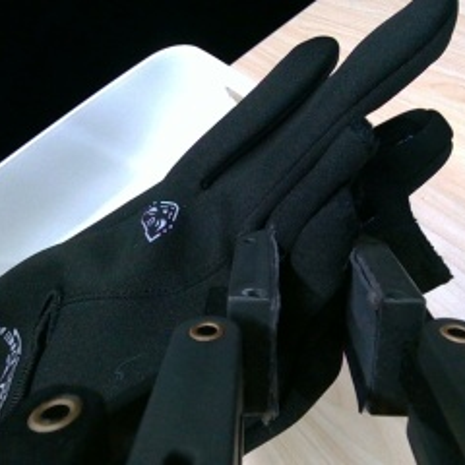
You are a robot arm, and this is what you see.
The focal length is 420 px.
How far is the glove at (x=72, y=320) from me, looking through this camera? (in metres)

0.114 m

From this photo, how wide is the small white logo at (x=157, y=217)? (in metres)

0.011 m

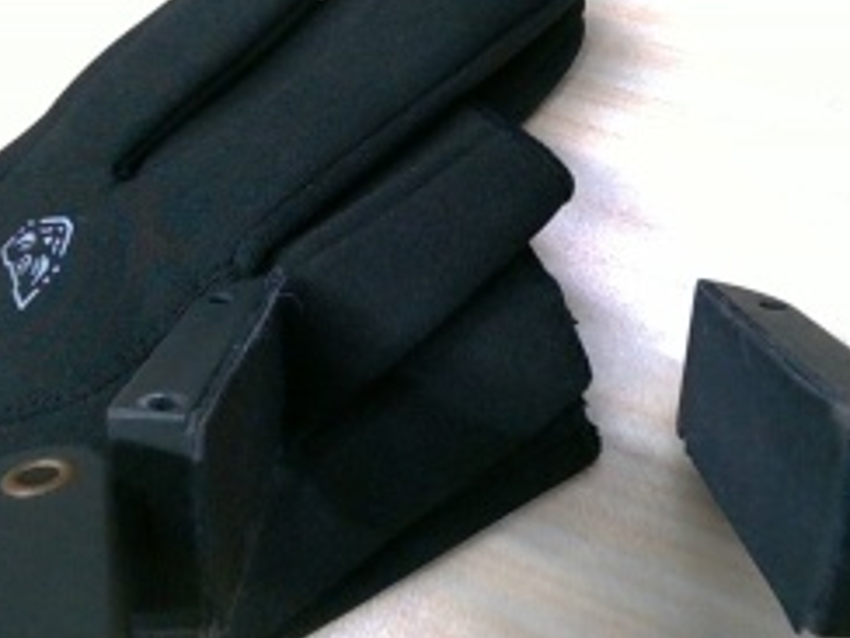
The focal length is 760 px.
How far is the small white logo at (x=33, y=252) from me, looking through this camera? (in metres)

0.122 m

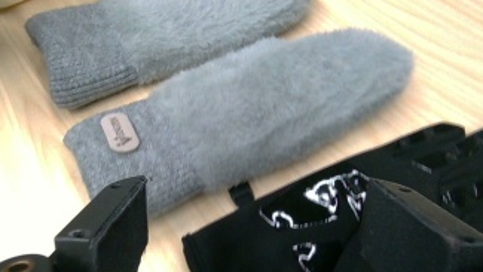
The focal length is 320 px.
How far is the fluffy grey fabric at (x=242, y=113) from me, looking through this camera? (in metres)

0.187 m

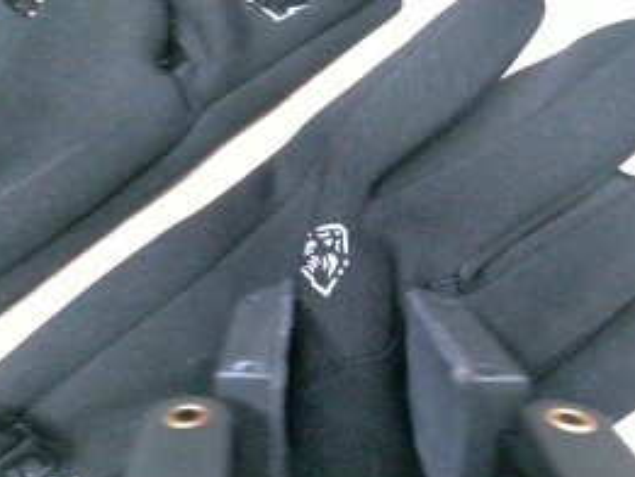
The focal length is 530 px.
How far is the small white logo at (x=324, y=251) from me, looking through this camera? (in metres)

0.099 m

